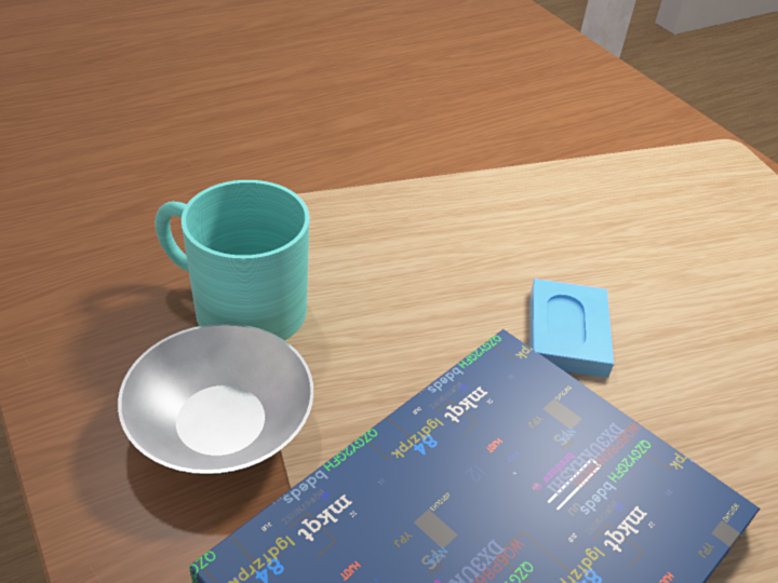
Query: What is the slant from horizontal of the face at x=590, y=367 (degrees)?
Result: 90
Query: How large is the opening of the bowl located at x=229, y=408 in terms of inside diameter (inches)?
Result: 4.4
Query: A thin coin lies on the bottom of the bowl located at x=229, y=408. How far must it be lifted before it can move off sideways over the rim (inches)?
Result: 1.0
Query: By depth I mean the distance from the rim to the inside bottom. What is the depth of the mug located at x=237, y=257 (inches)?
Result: 3.1
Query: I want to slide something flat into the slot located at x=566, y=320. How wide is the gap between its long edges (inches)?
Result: 1.1
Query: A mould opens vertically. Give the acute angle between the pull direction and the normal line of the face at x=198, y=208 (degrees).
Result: 89
